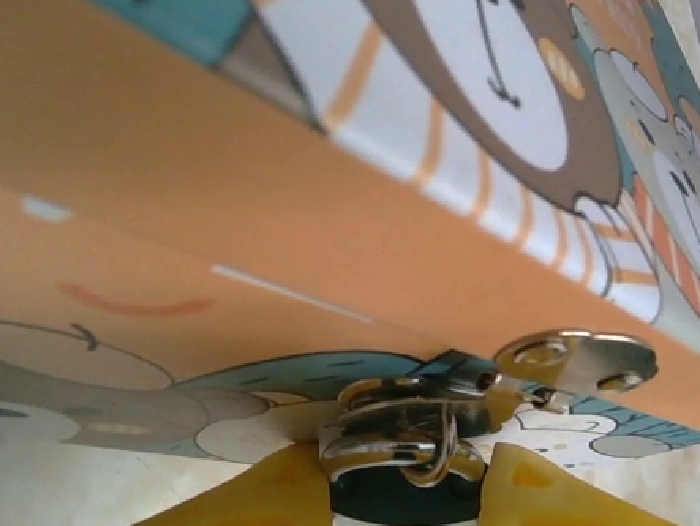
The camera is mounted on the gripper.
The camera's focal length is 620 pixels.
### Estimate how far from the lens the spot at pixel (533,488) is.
~77mm

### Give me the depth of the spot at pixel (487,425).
~89mm

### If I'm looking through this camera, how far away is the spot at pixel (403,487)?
~86mm

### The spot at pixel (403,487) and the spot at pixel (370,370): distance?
~24mm

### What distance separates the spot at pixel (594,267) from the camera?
~51mm

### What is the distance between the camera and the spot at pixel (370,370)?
~71mm

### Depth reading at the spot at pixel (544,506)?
~72mm

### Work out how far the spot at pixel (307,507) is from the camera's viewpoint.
~74mm

